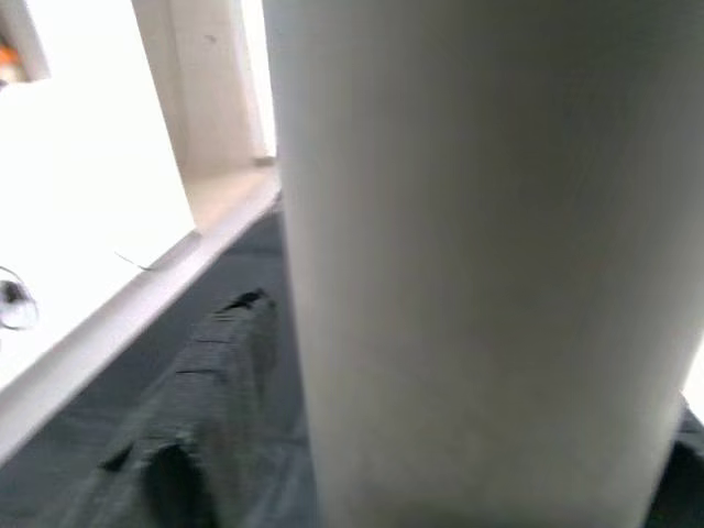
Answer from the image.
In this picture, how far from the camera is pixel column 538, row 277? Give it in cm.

4.8

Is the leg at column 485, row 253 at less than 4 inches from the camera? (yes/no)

Yes.

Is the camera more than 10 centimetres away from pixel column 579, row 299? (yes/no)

No.

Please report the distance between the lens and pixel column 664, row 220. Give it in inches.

1.9

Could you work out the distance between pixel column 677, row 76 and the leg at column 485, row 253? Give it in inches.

1.0

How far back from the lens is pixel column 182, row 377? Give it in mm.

68

